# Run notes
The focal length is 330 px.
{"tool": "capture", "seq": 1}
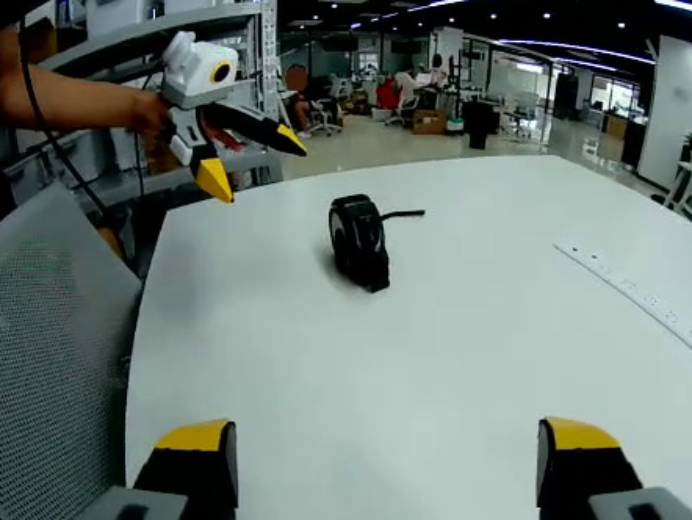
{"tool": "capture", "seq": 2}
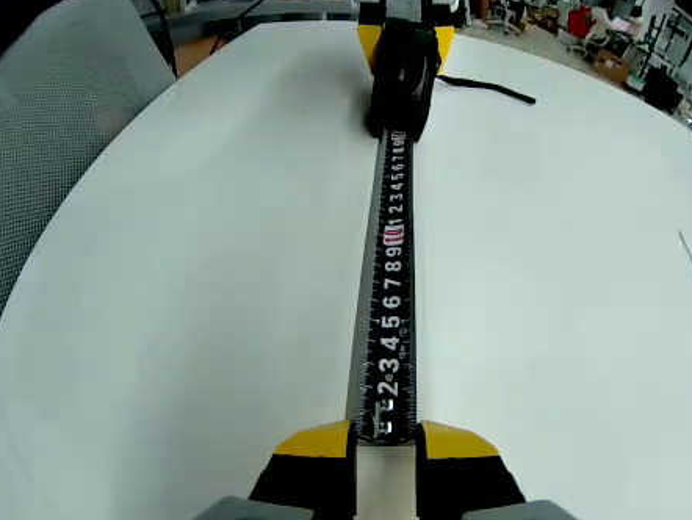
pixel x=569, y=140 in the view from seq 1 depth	4.41 m.
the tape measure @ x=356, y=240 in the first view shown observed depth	0.35 m.
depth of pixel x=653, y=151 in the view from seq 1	3.16 m.
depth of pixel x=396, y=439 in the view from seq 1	0.21 m.
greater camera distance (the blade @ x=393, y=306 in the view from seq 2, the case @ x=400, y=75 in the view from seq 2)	The case.
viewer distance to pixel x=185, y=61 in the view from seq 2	0.87 m.
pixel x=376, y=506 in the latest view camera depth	0.10 m.
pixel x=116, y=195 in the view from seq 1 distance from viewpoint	0.93 m.
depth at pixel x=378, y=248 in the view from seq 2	0.17 m.
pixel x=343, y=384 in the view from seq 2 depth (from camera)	0.14 m.
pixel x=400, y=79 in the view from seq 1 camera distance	4.73 m.
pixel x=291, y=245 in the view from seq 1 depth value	0.46 m.
